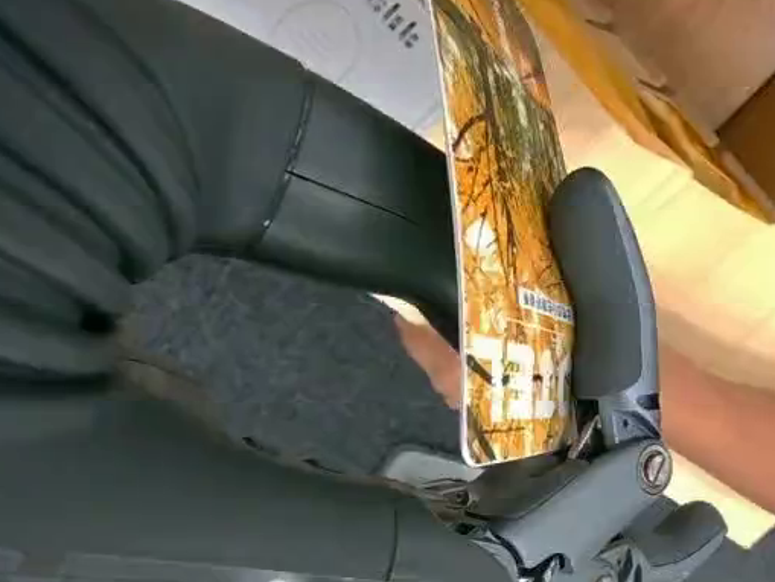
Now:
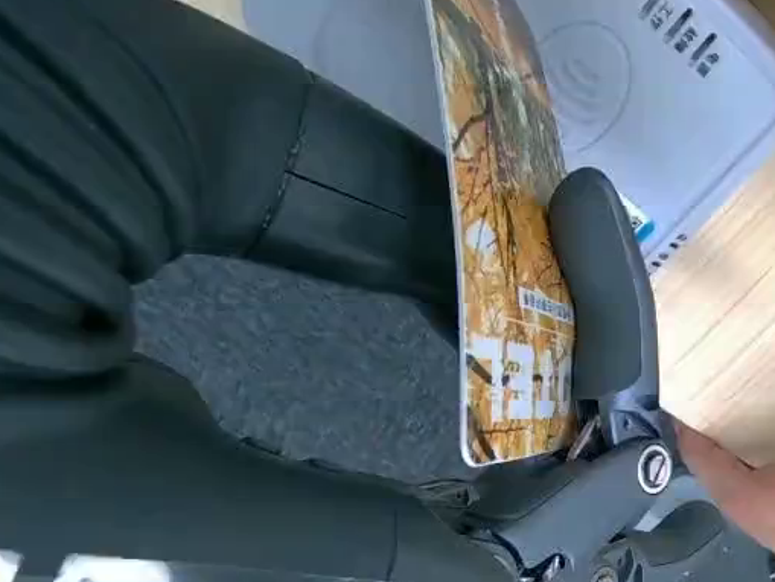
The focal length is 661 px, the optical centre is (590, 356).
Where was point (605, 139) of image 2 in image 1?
[347, 77]
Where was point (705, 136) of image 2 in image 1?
[417, 83]
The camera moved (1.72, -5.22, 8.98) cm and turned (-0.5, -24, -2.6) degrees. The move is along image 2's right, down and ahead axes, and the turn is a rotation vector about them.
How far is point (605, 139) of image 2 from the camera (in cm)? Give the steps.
Same point in image 1: (347, 77)
Lens distortion: small
With the camera's turn undone = (347, 77) rotated by (0.5, 24, 2.6) degrees = (646, 82)
Parallax in y = 82 − 139 = -57 px
Pixels from centre = 82 − 356 = -274 px
Depth = (focal length × move down − pixels from centre × move ahead) / parallax = (661 × (-5.22) − (-274) × 8.98) / (-57) = (-3450.42 − (-2460.52)) / (-57) = -989.9 / (-57) = 17.4 cm
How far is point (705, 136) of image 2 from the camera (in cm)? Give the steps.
Same point in image 1: (417, 83)
Lens distortion: small
With the camera's turn undone = (417, 83) rotated by (0.5, 24, 2.6) degrees = (711, 79)
Parallax in y = 79 − 136 = -57 px
Pixels from centre = 79 − 356 = -277 px
Depth = (focal length × move down − pixels from centre × move ahead) / parallax = (661 × (-5.22) − (-277) × 8.98) / (-57) = (-3450.42 − (-2487.46)) / (-57) = -962.96 / (-57) = 16.9 cm
